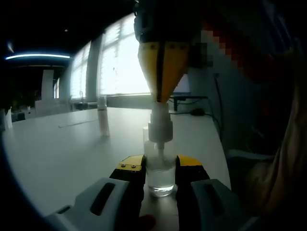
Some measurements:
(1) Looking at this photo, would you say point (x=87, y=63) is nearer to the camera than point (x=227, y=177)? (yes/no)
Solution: no
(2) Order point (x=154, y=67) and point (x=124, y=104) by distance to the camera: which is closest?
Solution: point (x=154, y=67)
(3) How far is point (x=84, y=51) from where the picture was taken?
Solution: around 242 centimetres
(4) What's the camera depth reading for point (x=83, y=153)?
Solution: around 18 centimetres
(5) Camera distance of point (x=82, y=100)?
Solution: around 238 centimetres
